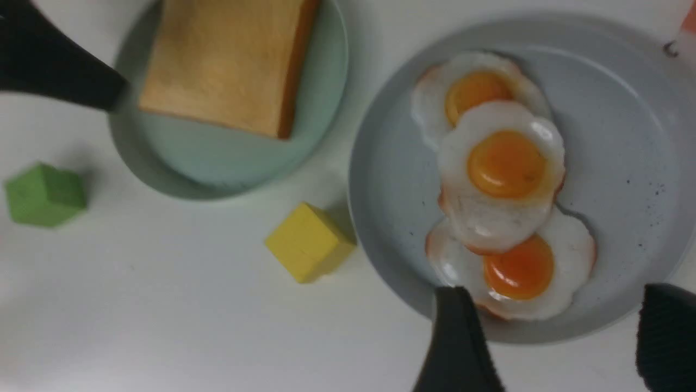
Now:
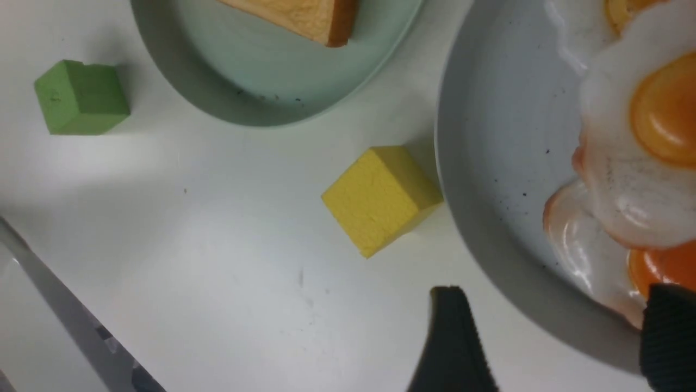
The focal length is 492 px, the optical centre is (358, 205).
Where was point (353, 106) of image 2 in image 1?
[285, 186]
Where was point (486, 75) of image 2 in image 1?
[379, 156]
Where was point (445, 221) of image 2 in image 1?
[358, 263]
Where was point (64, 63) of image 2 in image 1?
[39, 163]
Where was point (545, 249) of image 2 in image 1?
[430, 271]
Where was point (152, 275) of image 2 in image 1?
[90, 354]
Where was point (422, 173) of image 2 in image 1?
[339, 227]
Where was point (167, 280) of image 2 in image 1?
[106, 357]
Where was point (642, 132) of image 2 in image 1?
[475, 178]
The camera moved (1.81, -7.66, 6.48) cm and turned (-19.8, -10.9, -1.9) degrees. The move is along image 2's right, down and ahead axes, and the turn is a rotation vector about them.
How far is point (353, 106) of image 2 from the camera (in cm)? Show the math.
Match in image 1: (285, 186)
Lens distortion: small
Corrected for the turn = (285, 186) rotated by (19.8, 10.9, 1.9) degrees = (382, 6)
Parallax in y = 6 - 106 = -100 px
Pixels from centre = 6 - 205 = -199 px
Depth = (focal length * move down - pixels from centre * move ahead) / parallax = (492 * (-7.66) - (-199) * 6.48) / (-100) = (-3768.72 - (-1289.52)) / (-100) = -2479.2 / (-100) = 24.8 cm
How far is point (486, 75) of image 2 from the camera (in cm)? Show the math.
Match in image 1: (379, 156)
Lens distortion: small
Corrected for the turn = (379, 156) rotated by (19.8, 10.9, 1.9) degrees = (488, -32)
Parallax in y = -32 - 75 = -107 px
Pixels from centre = -32 - 205 = -237 px
Depth = (focal length * move down - pixels from centre * move ahead) / parallax = (492 * (-7.66) - (-237) * 6.48) / (-107) = (-3768.72 - (-1535.76)) / (-107) = -2232.96 / (-107) = 20.9 cm
